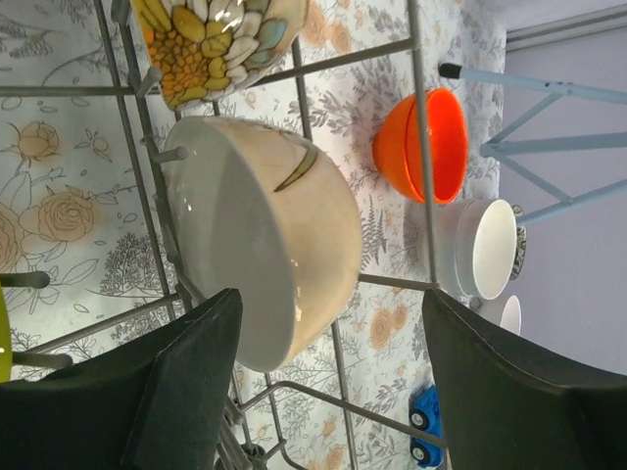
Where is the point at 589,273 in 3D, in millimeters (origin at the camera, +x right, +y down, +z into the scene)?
(461, 65, 671)

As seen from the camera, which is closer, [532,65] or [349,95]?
[349,95]

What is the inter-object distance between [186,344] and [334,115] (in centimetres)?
32.8

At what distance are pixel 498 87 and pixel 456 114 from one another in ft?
1.16

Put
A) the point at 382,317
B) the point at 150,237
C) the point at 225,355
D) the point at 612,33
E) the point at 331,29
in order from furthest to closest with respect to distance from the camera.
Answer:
the point at 612,33
the point at 382,317
the point at 331,29
the point at 150,237
the point at 225,355

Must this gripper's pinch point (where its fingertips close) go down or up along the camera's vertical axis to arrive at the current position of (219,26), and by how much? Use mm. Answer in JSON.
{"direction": "up", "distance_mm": 89}

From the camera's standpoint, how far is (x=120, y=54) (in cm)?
24.7

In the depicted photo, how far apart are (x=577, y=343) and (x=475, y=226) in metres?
0.42

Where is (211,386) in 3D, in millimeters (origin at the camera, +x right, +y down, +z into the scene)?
(-27, 40, 114)

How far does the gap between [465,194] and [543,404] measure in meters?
0.60

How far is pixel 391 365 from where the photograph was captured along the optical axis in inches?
19.16

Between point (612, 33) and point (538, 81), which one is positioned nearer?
point (538, 81)

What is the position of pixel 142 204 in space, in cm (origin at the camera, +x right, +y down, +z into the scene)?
(-10.3, -1.9, 26.1)

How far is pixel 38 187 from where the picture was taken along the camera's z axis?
0.725ft

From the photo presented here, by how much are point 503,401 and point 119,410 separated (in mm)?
66

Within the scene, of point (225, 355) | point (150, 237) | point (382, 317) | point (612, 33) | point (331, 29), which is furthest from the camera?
point (612, 33)

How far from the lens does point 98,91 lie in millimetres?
238

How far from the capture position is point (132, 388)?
71 mm

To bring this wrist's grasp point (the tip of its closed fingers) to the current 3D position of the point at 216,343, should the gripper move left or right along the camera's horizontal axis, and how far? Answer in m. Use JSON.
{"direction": "left", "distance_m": 0.034}

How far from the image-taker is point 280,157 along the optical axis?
0.16m

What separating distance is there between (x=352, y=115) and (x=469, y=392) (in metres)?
0.35

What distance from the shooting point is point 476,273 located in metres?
0.47

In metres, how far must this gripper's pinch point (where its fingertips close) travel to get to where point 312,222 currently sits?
0.03

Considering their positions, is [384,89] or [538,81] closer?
[384,89]

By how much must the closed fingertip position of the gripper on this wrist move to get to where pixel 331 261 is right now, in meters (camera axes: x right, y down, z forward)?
(0.000, -0.010, 0.014)

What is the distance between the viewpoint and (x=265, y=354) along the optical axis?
17.5cm

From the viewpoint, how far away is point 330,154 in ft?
1.27
